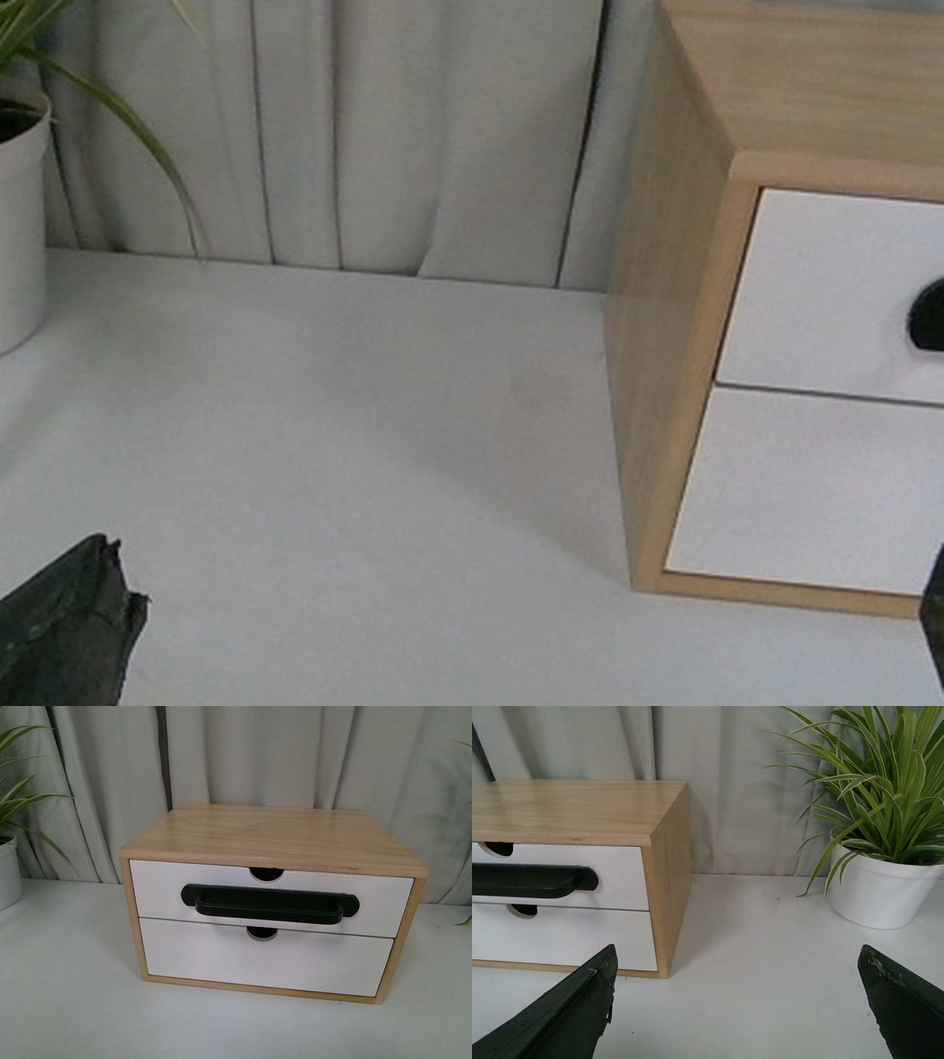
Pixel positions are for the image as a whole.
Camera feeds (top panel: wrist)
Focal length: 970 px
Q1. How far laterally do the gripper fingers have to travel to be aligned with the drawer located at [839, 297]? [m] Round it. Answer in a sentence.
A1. Centering the tool tip on the drawer located at [839, 297] calls for a sideways translation of 0.14 metres to the right.

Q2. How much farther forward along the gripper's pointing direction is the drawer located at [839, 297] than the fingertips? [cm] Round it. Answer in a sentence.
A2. The approach depth from the fingertips to the drawer located at [839, 297] is about 23 centimetres.

